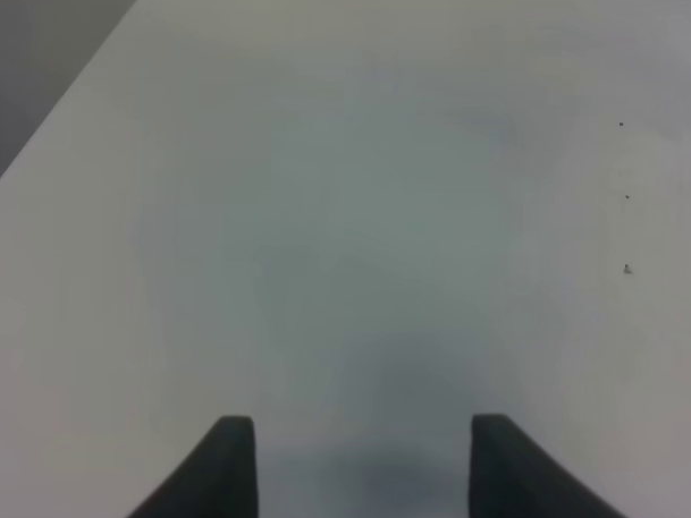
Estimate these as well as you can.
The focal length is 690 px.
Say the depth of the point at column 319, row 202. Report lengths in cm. The camera sees the point at column 319, row 202 at a depth of 49.9 centimetres.
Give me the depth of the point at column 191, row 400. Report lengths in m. The z-distance from the camera to the point at column 191, row 400 is 0.414 metres.
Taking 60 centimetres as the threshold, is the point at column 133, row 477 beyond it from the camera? nope
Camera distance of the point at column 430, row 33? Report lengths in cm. The camera is separated from the point at column 430, row 33 by 60.5 centimetres.
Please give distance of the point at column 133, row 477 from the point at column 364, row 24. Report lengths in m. The actual distance between the point at column 133, row 477 and the point at column 364, row 24 is close to 0.419 metres.
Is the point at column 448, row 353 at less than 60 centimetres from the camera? yep
